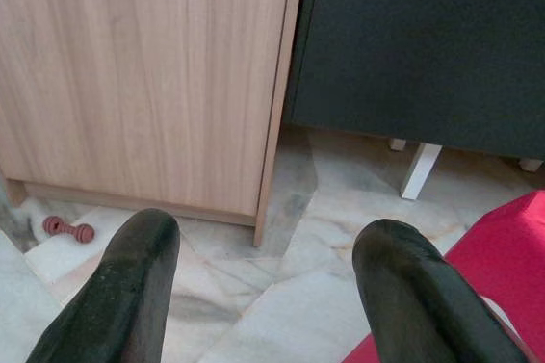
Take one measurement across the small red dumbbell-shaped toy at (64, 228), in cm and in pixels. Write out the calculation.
Actual size ~ 10.9 cm
Endpoints: (43, 223), (93, 236)
Apparent size = sqrt((93 - 43)**2 + (236 - 223)**2) = 52 px
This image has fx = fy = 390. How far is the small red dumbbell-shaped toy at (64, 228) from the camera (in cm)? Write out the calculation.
Distance from the camera = focal length * actual size / apparent size = 390 * 10.9 / 52 = 81.8 cm
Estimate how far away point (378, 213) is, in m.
0.955
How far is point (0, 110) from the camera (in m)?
0.697
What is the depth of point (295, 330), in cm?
70.8
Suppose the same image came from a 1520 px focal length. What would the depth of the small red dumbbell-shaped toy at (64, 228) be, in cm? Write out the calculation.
Distance from the camera = focal length * actual size / apparent size = 1520 * 10.9 / 52 = 318.6 cm
